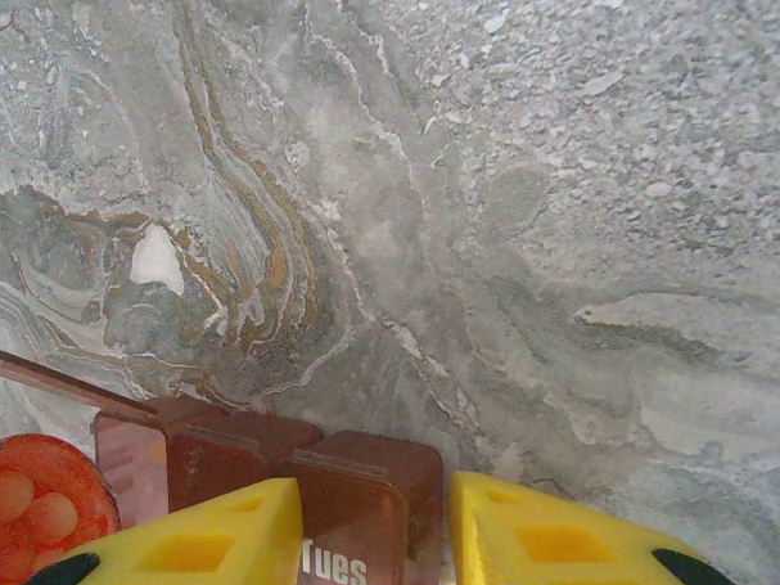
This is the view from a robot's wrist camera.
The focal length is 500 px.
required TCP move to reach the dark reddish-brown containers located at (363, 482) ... left: 0.002 m, up: 0.007 m, back: 0.003 m
